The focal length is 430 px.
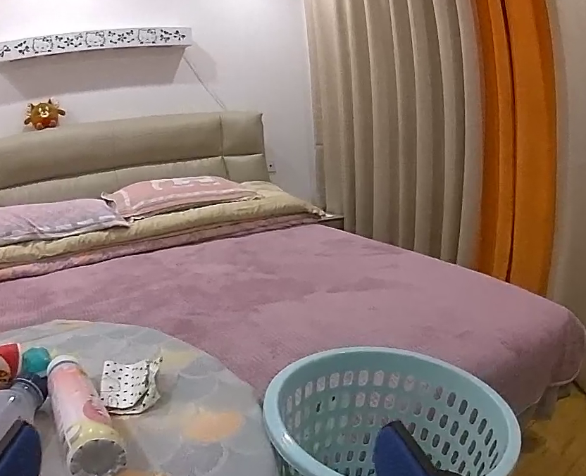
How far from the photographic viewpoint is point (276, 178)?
2.930 metres

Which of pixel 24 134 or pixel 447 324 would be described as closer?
pixel 447 324

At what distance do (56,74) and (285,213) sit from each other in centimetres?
151.5

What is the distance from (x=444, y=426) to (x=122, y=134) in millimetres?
2202

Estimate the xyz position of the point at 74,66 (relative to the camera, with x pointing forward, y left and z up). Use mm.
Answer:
(2141, 1187, 1043)

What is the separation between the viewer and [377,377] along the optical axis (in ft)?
1.740

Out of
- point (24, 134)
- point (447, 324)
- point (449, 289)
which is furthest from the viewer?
point (24, 134)

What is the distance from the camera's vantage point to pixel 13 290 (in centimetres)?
130.6

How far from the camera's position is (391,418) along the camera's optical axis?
0.535 metres

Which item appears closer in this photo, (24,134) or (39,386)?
(39,386)

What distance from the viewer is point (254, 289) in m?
1.278

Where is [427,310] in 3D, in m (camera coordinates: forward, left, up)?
(1.122, -0.367, -0.181)

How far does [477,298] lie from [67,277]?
4.575 feet

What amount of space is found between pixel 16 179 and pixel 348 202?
1.973m

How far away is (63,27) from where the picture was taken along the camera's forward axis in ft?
6.751

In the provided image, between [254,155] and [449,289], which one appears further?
[254,155]

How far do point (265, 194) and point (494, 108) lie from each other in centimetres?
121.4

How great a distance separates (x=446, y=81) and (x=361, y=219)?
3.416 ft

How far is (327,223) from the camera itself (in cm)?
281.6

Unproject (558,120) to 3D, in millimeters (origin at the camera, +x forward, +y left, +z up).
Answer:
(1553, -1137, 539)

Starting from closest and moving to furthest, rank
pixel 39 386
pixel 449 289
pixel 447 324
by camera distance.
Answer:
pixel 39 386, pixel 447 324, pixel 449 289

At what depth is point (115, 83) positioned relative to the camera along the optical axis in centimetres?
229.6

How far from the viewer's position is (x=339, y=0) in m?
2.470
